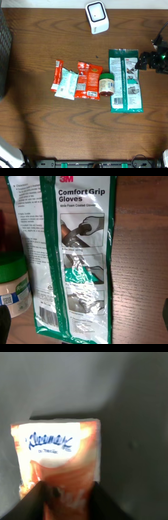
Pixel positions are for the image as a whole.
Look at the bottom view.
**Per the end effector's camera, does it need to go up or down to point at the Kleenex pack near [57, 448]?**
up

